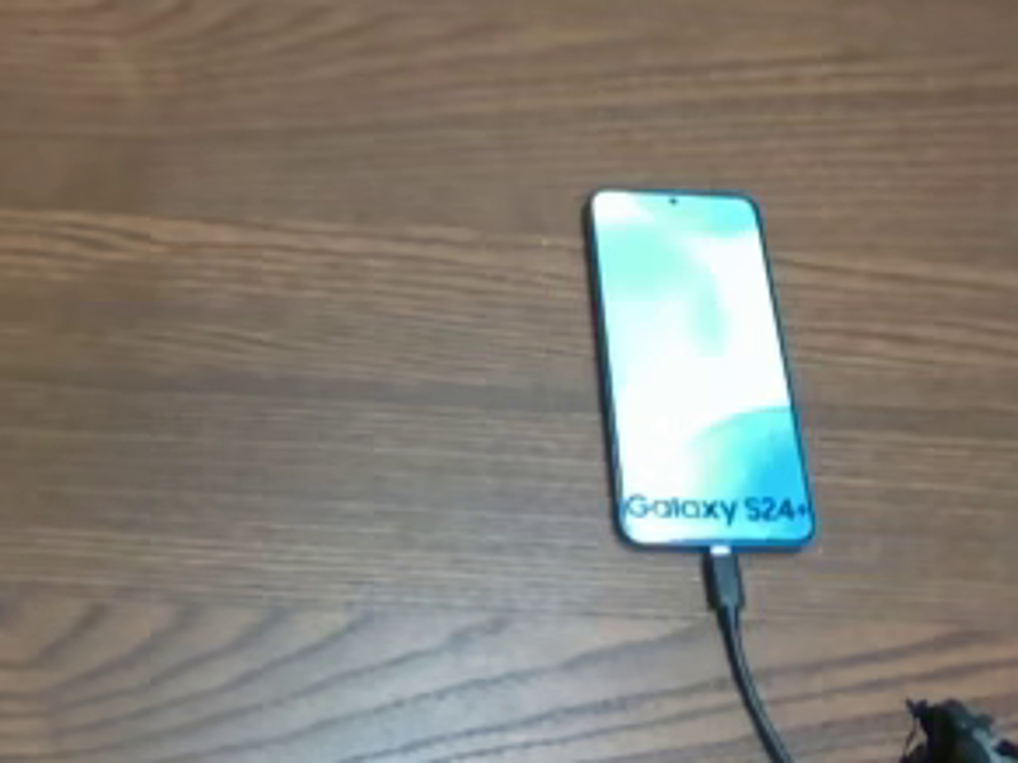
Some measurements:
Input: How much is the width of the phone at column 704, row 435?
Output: 7.7 cm
